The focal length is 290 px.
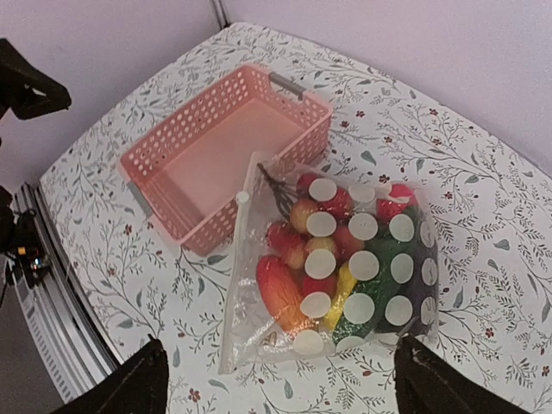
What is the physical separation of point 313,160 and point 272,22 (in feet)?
1.518

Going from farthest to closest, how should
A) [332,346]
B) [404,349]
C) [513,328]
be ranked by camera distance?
[513,328] → [332,346] → [404,349]

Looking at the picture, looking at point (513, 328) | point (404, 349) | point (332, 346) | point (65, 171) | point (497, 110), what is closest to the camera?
point (404, 349)

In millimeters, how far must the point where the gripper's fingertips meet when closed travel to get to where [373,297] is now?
185

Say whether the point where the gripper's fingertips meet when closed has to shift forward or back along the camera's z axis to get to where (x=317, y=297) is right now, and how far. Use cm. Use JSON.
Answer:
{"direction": "forward", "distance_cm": 16.9}

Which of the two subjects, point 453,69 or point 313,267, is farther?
point 453,69

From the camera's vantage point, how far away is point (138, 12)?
0.572 m

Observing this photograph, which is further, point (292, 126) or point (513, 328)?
point (292, 126)

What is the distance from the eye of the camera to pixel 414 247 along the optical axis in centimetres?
27.3

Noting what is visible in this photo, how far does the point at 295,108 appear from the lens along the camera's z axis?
1.543ft

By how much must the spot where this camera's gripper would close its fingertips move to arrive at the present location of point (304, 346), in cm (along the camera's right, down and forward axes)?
(2.5, 8.2, 16.4)

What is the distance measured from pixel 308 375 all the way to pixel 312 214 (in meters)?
0.201

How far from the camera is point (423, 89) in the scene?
516mm

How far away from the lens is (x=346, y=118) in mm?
498

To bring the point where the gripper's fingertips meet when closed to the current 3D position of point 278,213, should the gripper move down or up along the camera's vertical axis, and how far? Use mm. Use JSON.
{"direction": "up", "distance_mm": 43}

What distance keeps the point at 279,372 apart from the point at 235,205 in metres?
0.220

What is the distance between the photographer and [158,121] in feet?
1.870

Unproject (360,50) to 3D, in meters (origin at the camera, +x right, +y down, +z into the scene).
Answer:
(0.179, -0.335, 0.559)

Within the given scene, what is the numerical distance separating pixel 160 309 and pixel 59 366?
0.767 ft

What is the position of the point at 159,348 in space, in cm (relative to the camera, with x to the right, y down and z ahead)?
(-4.1, 5.0, 8.8)

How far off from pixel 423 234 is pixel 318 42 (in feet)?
1.774

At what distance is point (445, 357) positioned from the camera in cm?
29.8

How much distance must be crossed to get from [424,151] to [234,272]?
1.193 ft

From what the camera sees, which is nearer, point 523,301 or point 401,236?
point 401,236

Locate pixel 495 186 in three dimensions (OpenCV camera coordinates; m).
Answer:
(0.362, -0.031, 0.395)

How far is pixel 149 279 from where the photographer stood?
406 mm

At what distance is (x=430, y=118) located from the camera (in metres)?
0.476
